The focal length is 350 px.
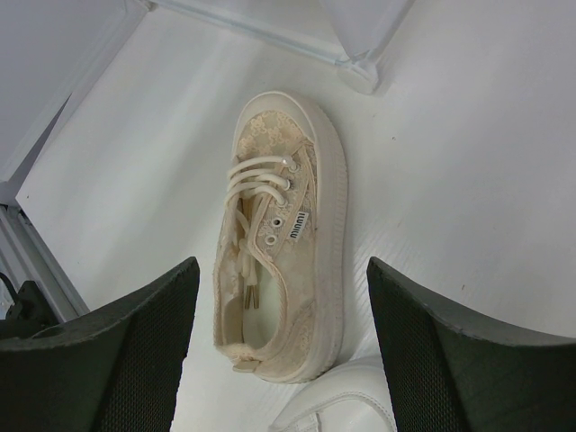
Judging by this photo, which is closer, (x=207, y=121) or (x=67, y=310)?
(x=207, y=121)

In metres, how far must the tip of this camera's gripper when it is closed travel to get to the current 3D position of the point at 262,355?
0.104

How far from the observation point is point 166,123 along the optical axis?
44.8cm

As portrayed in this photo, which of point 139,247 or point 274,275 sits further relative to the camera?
point 139,247

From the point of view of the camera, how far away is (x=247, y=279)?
0.277 metres

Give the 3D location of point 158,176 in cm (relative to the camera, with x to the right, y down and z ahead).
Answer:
(-15.7, -4.9, 43.3)

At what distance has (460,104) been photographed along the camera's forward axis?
274 mm

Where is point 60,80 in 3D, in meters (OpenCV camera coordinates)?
(-0.346, -0.209, 0.534)

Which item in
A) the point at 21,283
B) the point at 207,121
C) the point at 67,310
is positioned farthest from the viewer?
the point at 21,283

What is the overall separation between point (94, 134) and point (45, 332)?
53.0cm

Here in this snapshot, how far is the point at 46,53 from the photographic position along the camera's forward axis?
0.498m

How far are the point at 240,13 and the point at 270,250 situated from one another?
1.057 feet

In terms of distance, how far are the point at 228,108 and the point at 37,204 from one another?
1.282 ft

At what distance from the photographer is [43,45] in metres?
0.489

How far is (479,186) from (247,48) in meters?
0.296

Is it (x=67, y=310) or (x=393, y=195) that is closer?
(x=393, y=195)

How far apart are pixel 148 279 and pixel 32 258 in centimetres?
26.9

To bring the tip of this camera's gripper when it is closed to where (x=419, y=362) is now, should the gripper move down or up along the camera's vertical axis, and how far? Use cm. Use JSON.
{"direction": "down", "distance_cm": 1.8}

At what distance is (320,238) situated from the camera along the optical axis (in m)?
0.264

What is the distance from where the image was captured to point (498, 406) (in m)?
0.061

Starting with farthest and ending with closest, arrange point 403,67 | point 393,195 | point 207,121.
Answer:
point 207,121
point 403,67
point 393,195

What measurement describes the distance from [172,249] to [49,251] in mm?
263

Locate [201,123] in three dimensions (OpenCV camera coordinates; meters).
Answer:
(-0.101, -0.110, 0.416)

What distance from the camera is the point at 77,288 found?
46.5 centimetres

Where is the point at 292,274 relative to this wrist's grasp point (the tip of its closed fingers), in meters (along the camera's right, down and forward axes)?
(0.006, 0.019, 0.094)

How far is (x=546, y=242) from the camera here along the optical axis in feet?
0.747

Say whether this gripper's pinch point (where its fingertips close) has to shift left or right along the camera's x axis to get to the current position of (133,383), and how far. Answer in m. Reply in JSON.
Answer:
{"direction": "left", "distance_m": 0.036}
